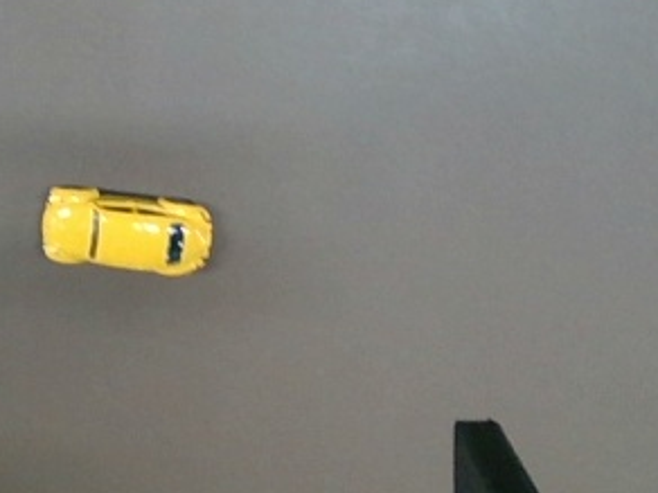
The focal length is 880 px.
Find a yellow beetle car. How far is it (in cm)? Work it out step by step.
Pixel: (113, 228)
Endpoints: (44, 221), (210, 242)
Apparent size = sqrt((210 - 44)**2 + (242 - 221)**2) = 167 px
Real size ~ 10.1 cm
Depth = focal length * real size / apparent size = 880 * 10.1 / 167 = 53.2 cm
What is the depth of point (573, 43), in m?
0.544
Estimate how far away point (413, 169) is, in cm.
55.3
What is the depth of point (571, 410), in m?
0.560
